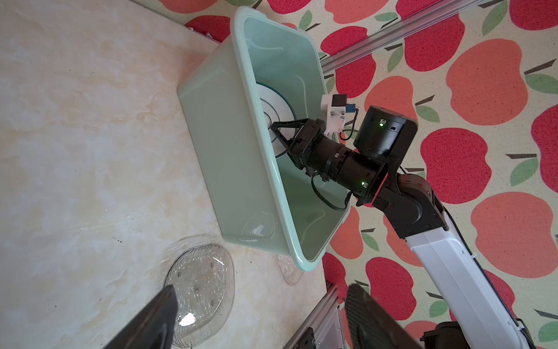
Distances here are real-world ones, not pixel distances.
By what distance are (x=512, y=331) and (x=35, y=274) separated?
561 millimetres

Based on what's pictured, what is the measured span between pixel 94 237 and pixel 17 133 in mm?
139

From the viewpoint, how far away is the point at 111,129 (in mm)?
297

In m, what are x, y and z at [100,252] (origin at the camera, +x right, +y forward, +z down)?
(-0.238, 0.271, 0.097)

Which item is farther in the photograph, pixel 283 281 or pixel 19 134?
pixel 283 281

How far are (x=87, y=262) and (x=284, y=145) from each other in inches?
12.77

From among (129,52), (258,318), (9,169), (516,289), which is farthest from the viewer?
(516,289)

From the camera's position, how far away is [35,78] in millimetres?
238

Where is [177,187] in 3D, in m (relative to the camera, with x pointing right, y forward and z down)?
(-0.181, 0.369, 0.021)

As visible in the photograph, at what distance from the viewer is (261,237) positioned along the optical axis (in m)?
0.357

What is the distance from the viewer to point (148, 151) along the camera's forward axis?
1.104ft

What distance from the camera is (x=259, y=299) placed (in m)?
0.500

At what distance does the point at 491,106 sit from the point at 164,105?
739 millimetres

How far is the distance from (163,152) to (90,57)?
0.514 feet

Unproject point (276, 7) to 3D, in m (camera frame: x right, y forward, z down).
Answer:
(-0.007, 0.473, -0.344)

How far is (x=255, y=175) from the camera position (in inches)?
12.53

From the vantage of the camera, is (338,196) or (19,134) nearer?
(19,134)

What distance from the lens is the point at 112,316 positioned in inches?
10.78

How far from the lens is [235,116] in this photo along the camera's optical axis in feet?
1.014

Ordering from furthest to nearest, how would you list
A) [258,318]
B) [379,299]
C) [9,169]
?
[379,299], [258,318], [9,169]

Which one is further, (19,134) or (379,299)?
(379,299)

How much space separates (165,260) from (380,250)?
2.131 feet

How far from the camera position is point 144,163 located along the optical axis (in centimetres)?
33.0
